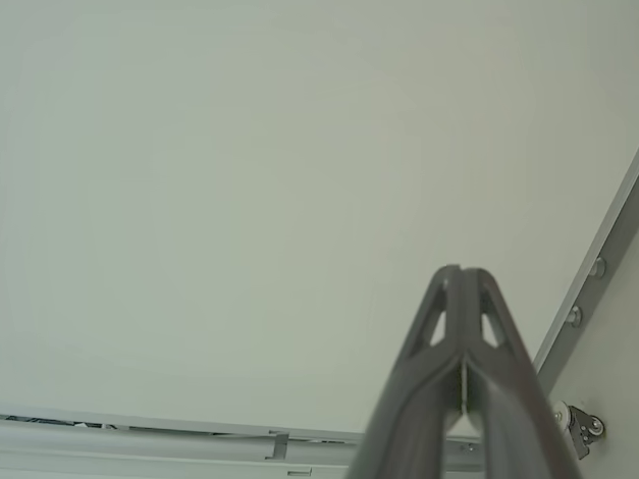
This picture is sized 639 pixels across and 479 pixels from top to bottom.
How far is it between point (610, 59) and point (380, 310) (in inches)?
19.22

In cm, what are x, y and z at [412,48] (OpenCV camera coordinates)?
(11.0, -22.9, 58.8)

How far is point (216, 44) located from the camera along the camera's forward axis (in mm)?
607

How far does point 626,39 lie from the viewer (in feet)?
1.794

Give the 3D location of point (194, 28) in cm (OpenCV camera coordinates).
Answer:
(-13.5, -23.5, 60.0)

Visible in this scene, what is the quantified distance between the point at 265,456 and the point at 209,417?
0.116 m

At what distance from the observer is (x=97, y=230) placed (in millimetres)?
733

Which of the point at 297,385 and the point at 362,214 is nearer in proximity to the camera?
the point at 362,214

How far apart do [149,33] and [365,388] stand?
24.18 inches

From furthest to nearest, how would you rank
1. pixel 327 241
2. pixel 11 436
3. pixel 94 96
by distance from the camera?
pixel 11 436
pixel 327 241
pixel 94 96

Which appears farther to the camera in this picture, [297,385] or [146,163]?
[297,385]

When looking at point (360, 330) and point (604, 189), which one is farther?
point (360, 330)

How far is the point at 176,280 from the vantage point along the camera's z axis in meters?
0.772

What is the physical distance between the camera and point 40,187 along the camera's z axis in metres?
0.703

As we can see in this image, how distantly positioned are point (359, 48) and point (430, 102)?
10.8cm

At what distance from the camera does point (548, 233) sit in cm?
69.6

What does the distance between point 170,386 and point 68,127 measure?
1.398ft

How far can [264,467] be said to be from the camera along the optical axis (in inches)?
32.32

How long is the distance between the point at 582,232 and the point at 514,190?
0.138 meters

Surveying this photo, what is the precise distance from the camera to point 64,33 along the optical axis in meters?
0.611

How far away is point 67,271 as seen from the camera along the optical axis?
76.5cm

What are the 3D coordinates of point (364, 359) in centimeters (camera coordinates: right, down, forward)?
(7.6, 20.1, 84.0)

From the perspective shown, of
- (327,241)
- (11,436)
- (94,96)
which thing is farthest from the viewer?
(11,436)
